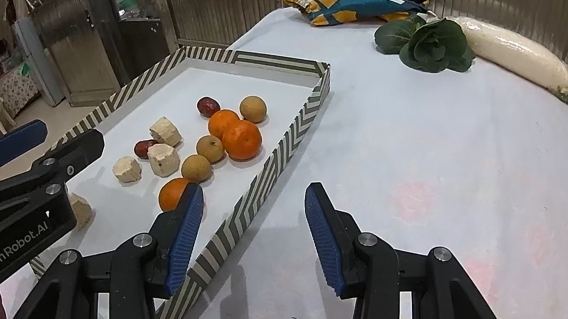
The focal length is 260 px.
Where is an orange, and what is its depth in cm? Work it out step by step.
Location: (242, 141)
Edges: (225, 149), (259, 131)
Span in pixels = sqrt((259 - 225)^2 + (149 - 131)^2) = 38 px
Physical span: about 3.3 cm
Depth = focal length * physical span / span in pixels = 260 * 3.3 / 38 = 22.6 cm
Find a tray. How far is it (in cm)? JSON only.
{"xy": [293, 87], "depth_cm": 30.3}
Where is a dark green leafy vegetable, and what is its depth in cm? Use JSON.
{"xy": [432, 47], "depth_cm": 31.4}
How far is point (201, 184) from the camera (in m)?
0.217
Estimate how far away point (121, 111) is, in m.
0.303
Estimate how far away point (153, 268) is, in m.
0.065
